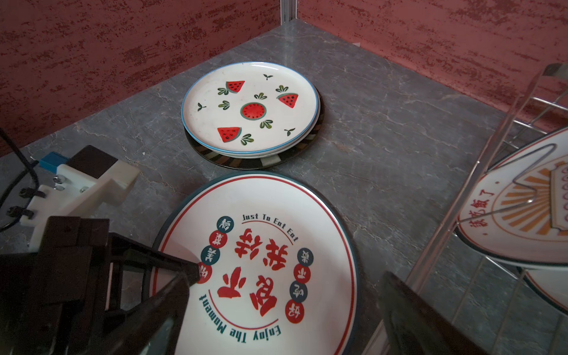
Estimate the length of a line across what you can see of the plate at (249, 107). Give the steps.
True span: about 20.5 cm
Opposite edges: (181, 109), (318, 109)
Apparent span = 318 - 181 = 137 px
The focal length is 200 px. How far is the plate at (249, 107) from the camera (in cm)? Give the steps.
Distance from the camera = focal length * true span / apparent span = 200 * 20.5 / 137 = 29.9 cm
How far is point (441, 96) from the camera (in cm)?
36.2
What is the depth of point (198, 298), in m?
0.20
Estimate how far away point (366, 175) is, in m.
0.28
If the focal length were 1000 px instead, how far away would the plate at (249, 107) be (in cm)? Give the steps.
Distance from the camera = focal length * true span / apparent span = 1000 * 20.5 / 137 = 149.6 cm
